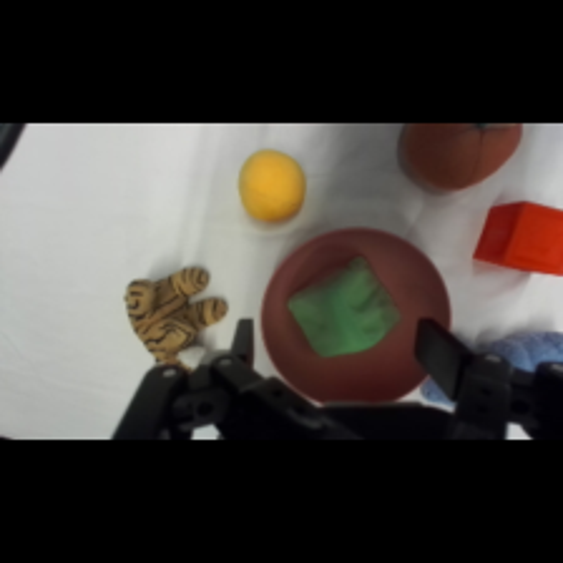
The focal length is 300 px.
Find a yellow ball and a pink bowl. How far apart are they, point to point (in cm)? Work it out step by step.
Yellow ball: pixel (272, 187), depth ≈ 27.3 cm
Pink bowl: pixel (292, 348), depth ≈ 32.6 cm
Gap across the image ≈ 15.7 cm
Depth gap = 32.6 - 27.3 = 5.3 cm
Straight-line distance = √(gap across the image² + depth gap²) = √(15.7² + 5.3²) = 16.6 cm
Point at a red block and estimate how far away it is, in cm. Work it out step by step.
Pixel: (524, 237)
Edge pixels: (517, 267), (531, 203)
Size in pixels = √((531 - 517)² + (267 - 203)²) = 66 px
Real size ≈ 5.8 cm
Depth = focal length · real size / size in pixels = 300 · 5.8 / 66 = 26.4 cm
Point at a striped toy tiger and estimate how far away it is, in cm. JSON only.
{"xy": [169, 312], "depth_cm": 32.3}
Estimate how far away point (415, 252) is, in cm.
27.9
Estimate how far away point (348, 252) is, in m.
0.318
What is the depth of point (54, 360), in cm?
38.9
